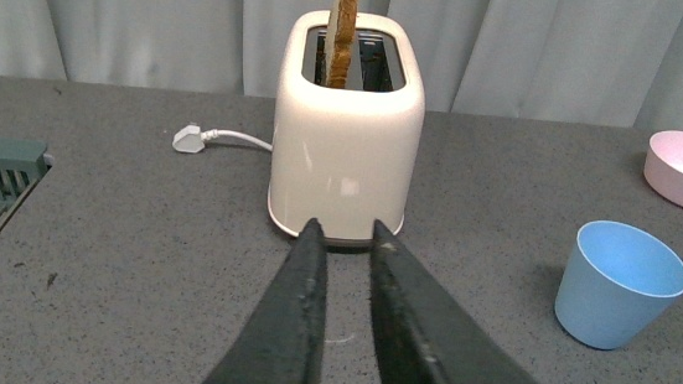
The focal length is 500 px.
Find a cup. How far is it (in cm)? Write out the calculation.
Position in the image: (599, 305)
Edge pixels: (564, 327), (654, 238)
Span in the image = sqrt((654 - 564)^2 + (327 - 238)^2) = 127 px
True span ≈ 10.2 cm
Distance from the camera = focal length * true span / span in the image = 500 * 10.2 / 127 = 40.2 cm
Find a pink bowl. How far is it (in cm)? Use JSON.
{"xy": [668, 162], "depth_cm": 56.7}
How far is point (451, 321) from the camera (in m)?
0.07
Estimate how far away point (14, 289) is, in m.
0.42
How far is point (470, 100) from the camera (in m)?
0.71
